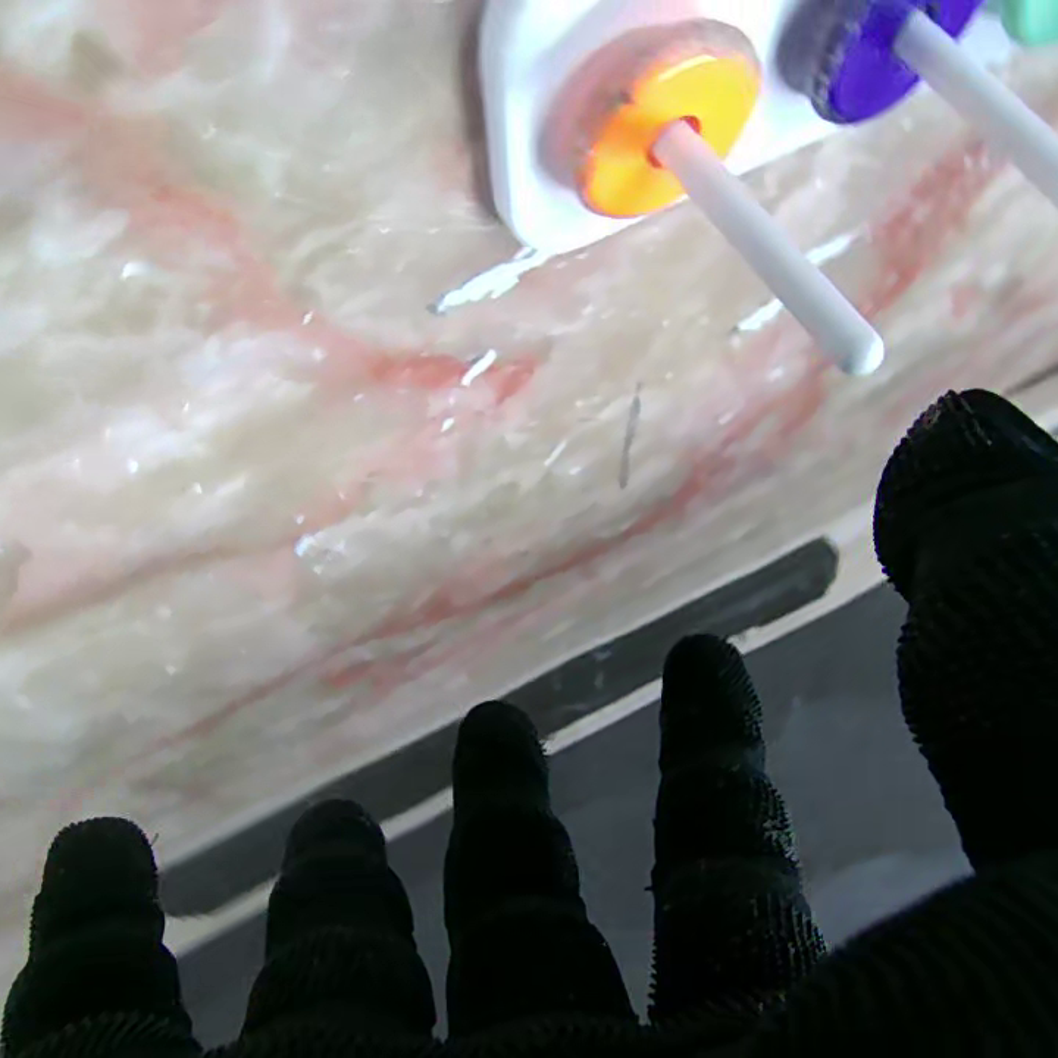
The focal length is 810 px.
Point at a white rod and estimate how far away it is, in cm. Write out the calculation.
Pixel: (797, 281)
Edges: (662, 130), (873, 368)
Span in pixels = √((873 - 662)² + (368 - 130)²) = 318 px
Physical span ≈ 7.5 cm
Depth = focal length × physical span / span in pixels = 810 × 7.5 / 318 = 19.1 cm
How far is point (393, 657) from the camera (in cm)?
48.0
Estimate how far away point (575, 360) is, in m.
0.307
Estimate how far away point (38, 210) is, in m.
0.157
